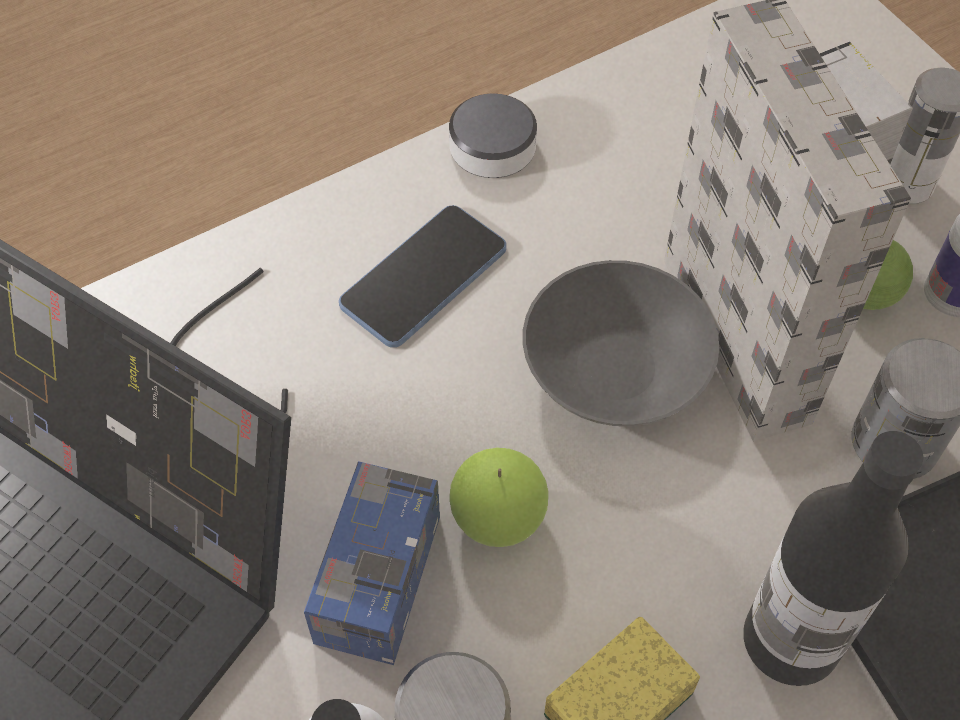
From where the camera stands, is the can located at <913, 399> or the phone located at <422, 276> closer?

the can

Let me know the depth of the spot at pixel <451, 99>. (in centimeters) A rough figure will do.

222 centimetres

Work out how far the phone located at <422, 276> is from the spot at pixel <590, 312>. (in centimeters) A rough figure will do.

16 centimetres

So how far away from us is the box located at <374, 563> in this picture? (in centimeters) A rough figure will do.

97 centimetres

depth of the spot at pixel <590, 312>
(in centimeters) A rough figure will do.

116 centimetres

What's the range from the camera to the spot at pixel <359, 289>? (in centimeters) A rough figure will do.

118 centimetres

